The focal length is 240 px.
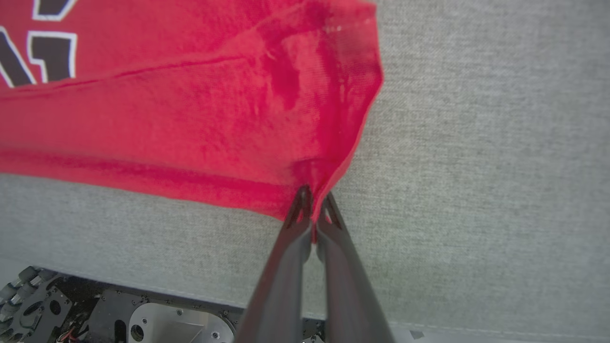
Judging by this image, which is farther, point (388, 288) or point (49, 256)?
point (49, 256)

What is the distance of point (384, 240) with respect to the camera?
0.335 ft

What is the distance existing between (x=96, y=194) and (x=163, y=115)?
61 mm

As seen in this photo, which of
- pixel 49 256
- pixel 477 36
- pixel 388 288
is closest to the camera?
pixel 477 36

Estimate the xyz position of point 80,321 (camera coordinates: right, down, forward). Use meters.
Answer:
(-0.377, 0.255, 0.371)

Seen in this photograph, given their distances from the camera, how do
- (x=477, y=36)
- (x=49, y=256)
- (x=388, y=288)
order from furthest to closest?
(x=49, y=256), (x=388, y=288), (x=477, y=36)

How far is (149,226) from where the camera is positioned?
118mm

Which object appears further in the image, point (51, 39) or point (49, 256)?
point (49, 256)

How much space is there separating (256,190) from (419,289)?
0.286 ft

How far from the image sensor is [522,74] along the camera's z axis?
0.282 feet

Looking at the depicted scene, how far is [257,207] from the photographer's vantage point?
0.106 metres

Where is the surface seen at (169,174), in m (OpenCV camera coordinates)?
(-0.063, 0.002, 0.109)

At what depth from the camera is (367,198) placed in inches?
3.93

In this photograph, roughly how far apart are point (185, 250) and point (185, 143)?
0.057 meters

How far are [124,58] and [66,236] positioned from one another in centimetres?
10.8

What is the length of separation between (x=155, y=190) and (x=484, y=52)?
0.500 ft

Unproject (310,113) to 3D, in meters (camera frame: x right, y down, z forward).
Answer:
(0.003, -0.023, 0.093)

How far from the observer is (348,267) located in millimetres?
64

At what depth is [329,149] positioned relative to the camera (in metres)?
0.097

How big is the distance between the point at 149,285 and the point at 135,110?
9.8 centimetres

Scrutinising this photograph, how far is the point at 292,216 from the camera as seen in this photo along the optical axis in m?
0.084

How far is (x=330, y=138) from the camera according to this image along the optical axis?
96mm
